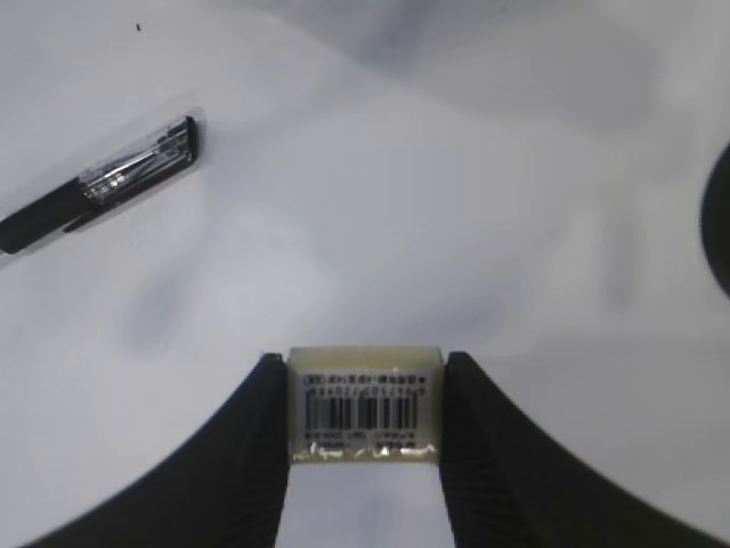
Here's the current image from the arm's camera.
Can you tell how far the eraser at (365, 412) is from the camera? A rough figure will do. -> 11 centimeters
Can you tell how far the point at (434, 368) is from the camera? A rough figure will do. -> 11 centimeters
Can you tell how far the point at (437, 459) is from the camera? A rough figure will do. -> 12 centimeters
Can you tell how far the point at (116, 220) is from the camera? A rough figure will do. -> 18 centimeters
